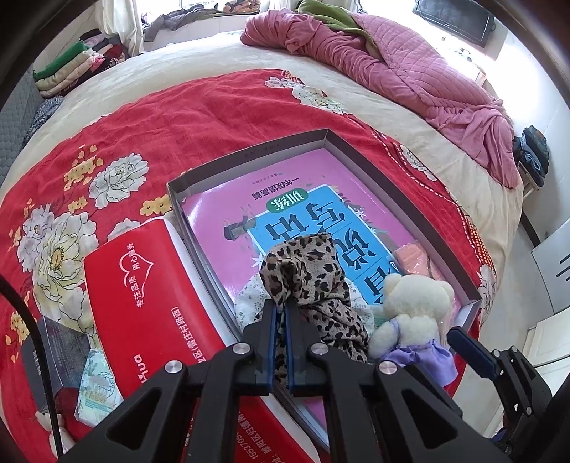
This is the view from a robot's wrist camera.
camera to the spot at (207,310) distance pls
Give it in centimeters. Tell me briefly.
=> 10.5 cm or so.
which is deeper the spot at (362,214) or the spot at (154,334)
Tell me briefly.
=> I'd go with the spot at (362,214).
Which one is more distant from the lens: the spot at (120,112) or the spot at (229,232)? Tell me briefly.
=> Farther: the spot at (120,112)
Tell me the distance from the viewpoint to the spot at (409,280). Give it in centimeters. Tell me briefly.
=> The camera is 13.9 cm from the spot at (409,280).
